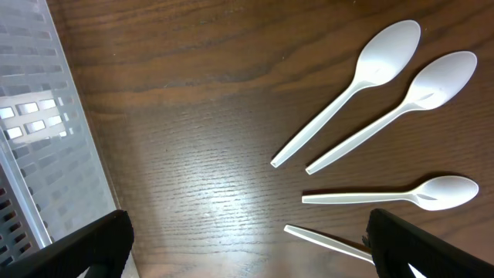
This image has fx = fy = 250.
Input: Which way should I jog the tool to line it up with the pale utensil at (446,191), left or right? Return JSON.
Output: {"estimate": "right"}
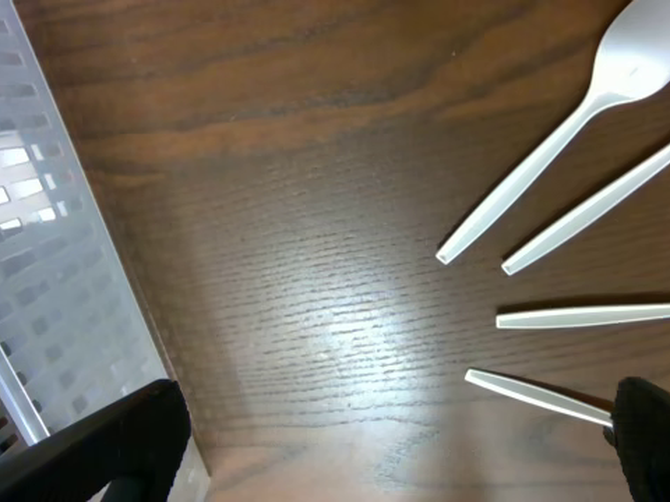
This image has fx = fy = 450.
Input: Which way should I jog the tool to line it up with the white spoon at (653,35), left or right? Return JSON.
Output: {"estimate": "right"}
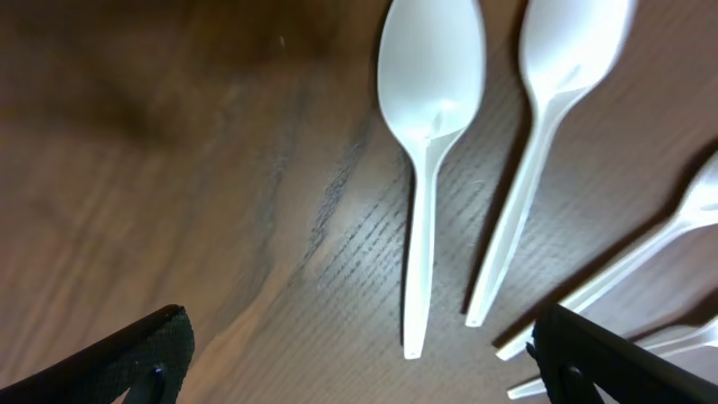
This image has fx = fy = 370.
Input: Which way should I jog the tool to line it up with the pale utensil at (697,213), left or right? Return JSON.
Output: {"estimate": "right"}
